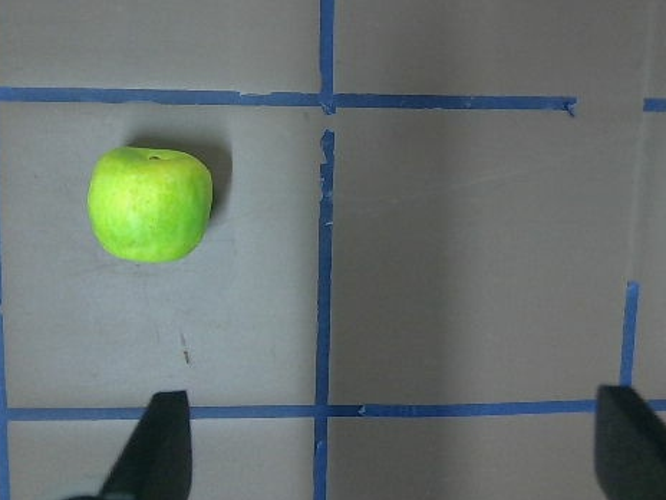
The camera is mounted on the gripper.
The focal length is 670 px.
Gripper needs to go left or right to reach the apple? left
What is the depth gap between the gripper fingertips and the apple, along the approach direction only? around 10.0 inches
